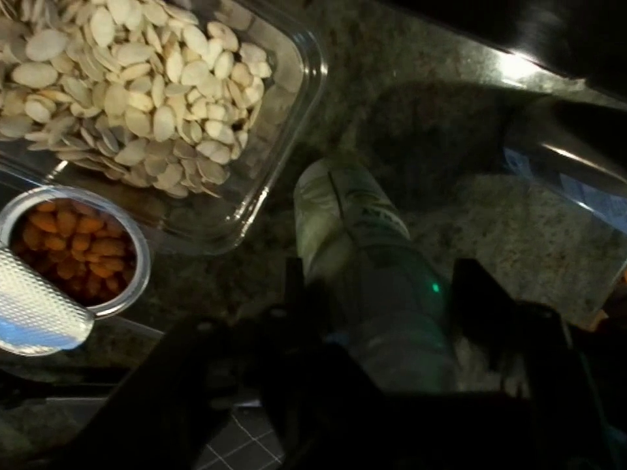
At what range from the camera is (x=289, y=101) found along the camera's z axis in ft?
1.023

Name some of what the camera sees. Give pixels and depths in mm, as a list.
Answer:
- bottle (348,215): 195 mm
- desk (488,215): 371 mm

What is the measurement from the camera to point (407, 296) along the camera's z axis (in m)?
0.148

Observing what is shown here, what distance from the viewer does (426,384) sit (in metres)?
0.129

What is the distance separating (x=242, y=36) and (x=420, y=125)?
0.133m

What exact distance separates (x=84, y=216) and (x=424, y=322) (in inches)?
8.45

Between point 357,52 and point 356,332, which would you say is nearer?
point 356,332

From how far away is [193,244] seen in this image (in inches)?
12.40

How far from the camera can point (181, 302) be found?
35.5 centimetres

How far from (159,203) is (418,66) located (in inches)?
7.41

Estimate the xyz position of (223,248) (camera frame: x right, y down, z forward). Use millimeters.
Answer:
(-62, 9, 330)

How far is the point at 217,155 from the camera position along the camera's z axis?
0.969 ft

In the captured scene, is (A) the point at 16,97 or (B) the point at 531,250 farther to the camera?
(B) the point at 531,250

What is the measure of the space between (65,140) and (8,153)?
3.2 cm

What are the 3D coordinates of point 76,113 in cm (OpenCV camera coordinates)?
(-13.2, -6.8, 26.1)

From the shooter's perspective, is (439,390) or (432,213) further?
(432,213)

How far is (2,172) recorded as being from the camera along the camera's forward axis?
25.7 cm

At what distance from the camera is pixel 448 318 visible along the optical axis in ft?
0.496
